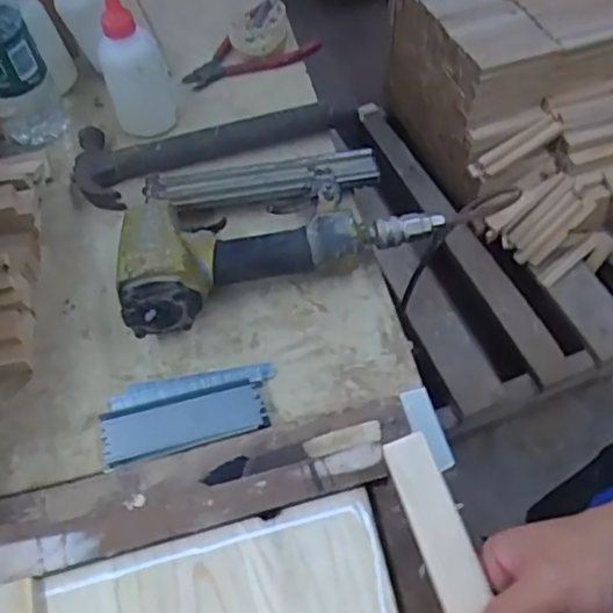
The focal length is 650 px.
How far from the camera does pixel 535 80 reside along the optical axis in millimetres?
1172

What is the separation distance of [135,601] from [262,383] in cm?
17.3

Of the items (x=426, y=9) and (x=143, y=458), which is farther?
(x=426, y=9)

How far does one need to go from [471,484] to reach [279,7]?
31.12 inches

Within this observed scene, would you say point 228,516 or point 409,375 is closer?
point 228,516

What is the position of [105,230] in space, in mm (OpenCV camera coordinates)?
(-185, -70, 601)

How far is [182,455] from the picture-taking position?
0.468 metres

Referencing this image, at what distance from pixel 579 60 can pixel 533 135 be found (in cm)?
14.6

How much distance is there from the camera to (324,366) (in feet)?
1.667

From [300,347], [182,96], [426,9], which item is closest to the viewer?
[300,347]

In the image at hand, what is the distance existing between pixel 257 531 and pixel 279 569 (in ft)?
0.091

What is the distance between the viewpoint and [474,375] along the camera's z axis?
3.743 feet

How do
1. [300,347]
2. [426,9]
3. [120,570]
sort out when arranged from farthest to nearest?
[426,9] → [300,347] → [120,570]

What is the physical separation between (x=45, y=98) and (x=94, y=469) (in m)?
0.385

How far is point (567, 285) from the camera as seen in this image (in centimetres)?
120.4

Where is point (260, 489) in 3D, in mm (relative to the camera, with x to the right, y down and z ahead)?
(-31, 122, 437)

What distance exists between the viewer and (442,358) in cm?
114.0

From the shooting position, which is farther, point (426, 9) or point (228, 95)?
point (426, 9)

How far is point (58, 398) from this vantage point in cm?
50.8

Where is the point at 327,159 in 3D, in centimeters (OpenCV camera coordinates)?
(2.0, -13.4, 59.5)

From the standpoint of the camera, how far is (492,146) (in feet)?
3.995

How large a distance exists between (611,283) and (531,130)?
325 mm

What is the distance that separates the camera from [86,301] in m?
0.560
